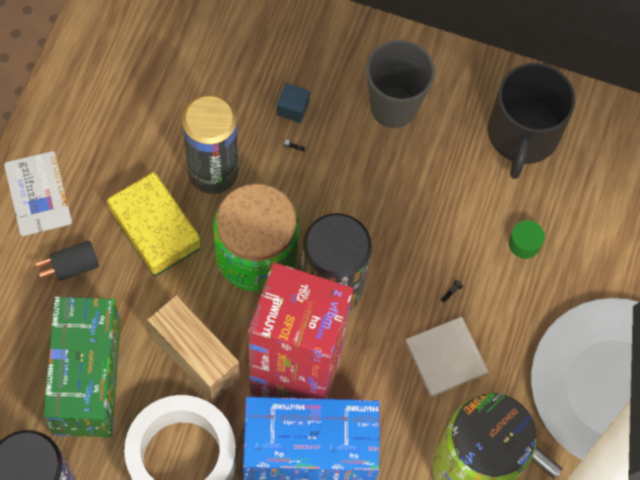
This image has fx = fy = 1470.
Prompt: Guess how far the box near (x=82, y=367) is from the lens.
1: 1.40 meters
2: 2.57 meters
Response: 1

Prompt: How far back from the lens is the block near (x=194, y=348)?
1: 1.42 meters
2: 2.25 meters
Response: 1

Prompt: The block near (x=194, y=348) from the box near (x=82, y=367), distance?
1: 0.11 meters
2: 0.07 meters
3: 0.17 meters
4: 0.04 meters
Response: 1

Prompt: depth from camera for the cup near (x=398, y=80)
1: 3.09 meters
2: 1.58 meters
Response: 2

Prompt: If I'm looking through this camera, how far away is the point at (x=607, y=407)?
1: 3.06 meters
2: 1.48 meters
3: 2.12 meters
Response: 2

